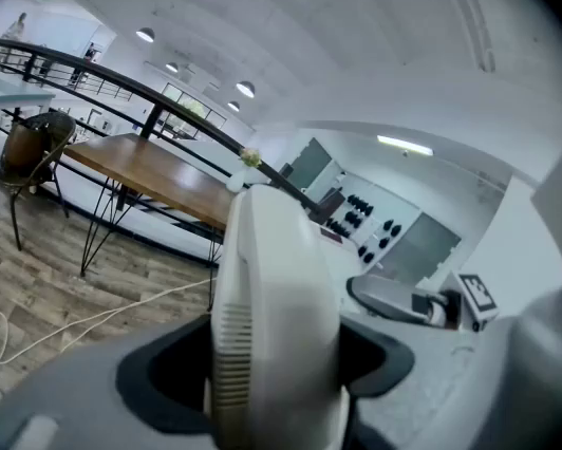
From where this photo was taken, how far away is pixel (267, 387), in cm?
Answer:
5.4 centimeters, roughly.
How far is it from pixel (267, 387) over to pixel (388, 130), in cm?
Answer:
Just about 260.6 centimeters.
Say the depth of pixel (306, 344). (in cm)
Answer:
The camera is 6.9 centimeters from pixel (306, 344).
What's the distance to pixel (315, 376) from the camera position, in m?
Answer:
Around 0.062 meters.
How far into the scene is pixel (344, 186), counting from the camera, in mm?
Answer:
Somewhere near 5049 millimeters.
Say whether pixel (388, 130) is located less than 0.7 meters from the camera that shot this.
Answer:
no
